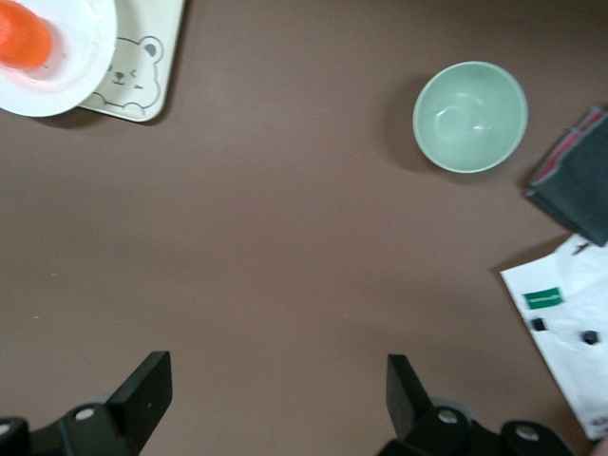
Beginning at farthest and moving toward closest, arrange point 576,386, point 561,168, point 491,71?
point 576,386 → point 561,168 → point 491,71

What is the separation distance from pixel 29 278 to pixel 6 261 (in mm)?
43

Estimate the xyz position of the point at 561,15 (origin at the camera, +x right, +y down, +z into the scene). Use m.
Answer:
(0.299, -0.251, 0.428)

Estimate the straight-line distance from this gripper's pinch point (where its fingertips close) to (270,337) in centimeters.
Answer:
36.3

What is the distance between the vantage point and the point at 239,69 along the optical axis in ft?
1.543

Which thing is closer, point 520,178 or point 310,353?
point 520,178

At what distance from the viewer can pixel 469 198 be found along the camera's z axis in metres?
0.463

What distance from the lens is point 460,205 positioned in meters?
0.466

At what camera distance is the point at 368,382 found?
1.665ft

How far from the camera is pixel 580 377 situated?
1.554 ft

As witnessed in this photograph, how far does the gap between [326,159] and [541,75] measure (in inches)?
10.86

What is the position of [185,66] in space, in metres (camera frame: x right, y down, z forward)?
(-0.157, -0.212, 0.477)

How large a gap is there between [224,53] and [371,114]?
0.204m

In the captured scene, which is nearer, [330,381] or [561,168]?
[561,168]

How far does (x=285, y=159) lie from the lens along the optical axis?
479mm

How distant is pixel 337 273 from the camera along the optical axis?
0.492 meters

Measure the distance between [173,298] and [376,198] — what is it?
314 millimetres

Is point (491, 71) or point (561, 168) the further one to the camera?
point (561, 168)

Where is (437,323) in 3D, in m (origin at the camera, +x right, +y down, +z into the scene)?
(0.174, 0.125, 0.488)

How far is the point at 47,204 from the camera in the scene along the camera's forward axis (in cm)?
51.9

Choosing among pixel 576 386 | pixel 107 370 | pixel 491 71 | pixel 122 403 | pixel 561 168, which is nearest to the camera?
pixel 122 403

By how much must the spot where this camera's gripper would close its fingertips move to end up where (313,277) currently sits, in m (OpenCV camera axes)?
(0.020, 0.005, 0.332)

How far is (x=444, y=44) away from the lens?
443 millimetres

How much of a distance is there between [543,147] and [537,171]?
3.0 centimetres

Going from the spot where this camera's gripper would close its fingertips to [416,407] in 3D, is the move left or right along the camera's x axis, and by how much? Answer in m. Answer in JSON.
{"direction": "right", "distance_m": 0.045}

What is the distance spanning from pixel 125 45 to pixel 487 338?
0.613 m

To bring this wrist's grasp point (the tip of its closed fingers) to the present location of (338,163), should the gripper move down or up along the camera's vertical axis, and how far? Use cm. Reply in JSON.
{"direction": "up", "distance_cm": 14.4}
